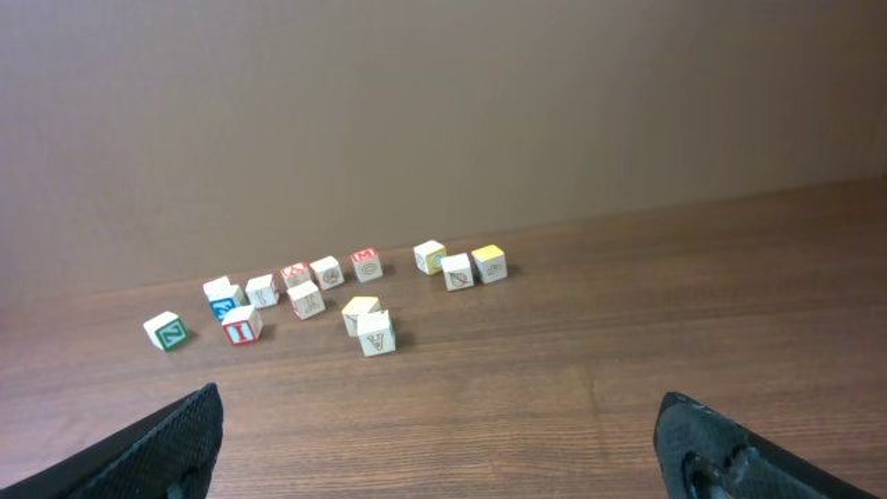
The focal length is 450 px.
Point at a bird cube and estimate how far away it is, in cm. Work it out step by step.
Location: (164, 327)
Opposite edges: (158, 315), (175, 345)
Apparent size = √((175 - 158)² + (345 - 315)²) = 34 px
Physical size ≈ 4.0 cm
Depth = focal length × physical size / apparent size = 450 × 4.0 / 34 = 52.9 cm
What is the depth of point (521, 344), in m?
0.41
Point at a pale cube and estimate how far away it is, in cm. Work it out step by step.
Location: (453, 264)
Opposite edges: (453, 255), (461, 288)
Apparent size = √((461 - 453)² + (288 - 255)²) = 34 px
Physical size ≈ 3.9 cm
Depth = focal length × physical size / apparent size = 450 × 3.9 / 34 = 51.6 cm
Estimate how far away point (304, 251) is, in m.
0.67
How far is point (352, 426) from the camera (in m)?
0.35
